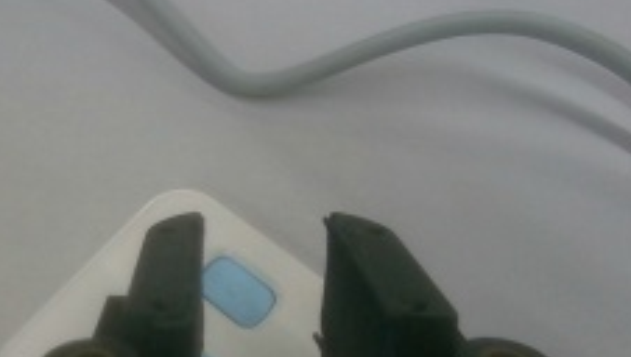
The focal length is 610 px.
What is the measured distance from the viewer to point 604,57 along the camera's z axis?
0.23m

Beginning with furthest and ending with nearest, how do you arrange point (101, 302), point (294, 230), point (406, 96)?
point (406, 96), point (294, 230), point (101, 302)

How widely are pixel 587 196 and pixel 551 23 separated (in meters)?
0.07

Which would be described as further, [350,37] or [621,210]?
[350,37]

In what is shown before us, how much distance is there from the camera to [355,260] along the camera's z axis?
8.9 centimetres

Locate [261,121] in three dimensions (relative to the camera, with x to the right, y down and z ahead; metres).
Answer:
(-0.018, -0.018, 0.198)

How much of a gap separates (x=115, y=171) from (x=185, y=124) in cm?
2.8

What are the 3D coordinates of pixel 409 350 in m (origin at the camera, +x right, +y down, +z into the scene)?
(0.011, 0.021, 0.075)

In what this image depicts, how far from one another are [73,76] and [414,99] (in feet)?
0.37

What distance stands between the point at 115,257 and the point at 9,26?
118 mm

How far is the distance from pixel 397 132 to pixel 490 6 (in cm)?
6.6

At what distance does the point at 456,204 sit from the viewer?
19.1cm

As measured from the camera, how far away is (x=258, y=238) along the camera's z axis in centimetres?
14.5

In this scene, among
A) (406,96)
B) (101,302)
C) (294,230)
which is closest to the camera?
(101,302)

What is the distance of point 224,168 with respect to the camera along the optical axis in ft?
0.62

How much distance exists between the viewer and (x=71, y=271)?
16.5 cm

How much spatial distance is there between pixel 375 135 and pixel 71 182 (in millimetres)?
97

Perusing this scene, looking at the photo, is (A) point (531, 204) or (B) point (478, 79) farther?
(B) point (478, 79)

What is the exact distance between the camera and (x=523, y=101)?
0.701ft

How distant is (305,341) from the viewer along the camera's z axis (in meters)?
0.13

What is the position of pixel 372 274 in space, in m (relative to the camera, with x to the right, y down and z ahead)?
(0.007, 0.013, 0.085)

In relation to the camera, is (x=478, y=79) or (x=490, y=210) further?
(x=478, y=79)

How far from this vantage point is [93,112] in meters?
0.19
